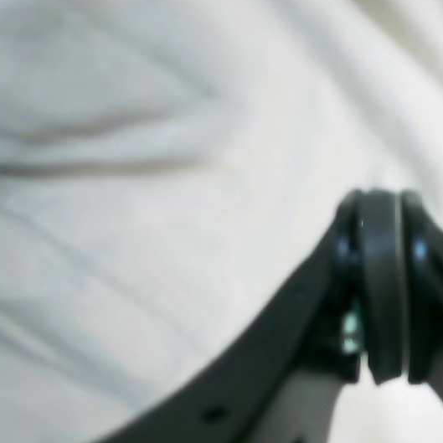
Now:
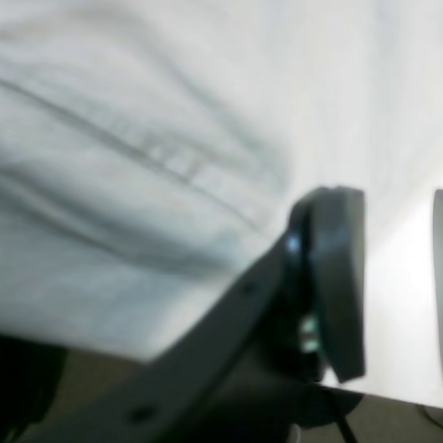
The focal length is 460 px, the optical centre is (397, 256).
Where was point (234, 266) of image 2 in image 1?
out of view
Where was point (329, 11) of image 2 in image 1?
[266, 239]
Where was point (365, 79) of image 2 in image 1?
hidden
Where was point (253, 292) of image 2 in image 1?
on the gripper
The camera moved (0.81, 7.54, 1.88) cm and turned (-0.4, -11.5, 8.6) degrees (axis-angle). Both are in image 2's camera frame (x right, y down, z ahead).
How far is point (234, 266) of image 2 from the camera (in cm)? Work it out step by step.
Match in image 1: out of view, so can't triangulate
Depth by eye ≈ 15.1 cm
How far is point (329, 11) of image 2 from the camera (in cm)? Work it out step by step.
Match in image 1: (266, 239)
Lens distortion: small
Without the rotation = (266, 239) rotated by (0.4, 11.5, -8.6) degrees = (360, 249)
Shift in y = 249 − 11 = 238 px
Pixels from centre = 249 − 256 = -7 px
Depth = (focal length × move down − pixels from centre × move ahead) ÷ shift = (460 × 7.54 − (-7) × 1.88) ÷ 238 = (3468.4 − (-13.16)) ÷ 238 = 3481.56 ÷ 238 = 14.6 cm
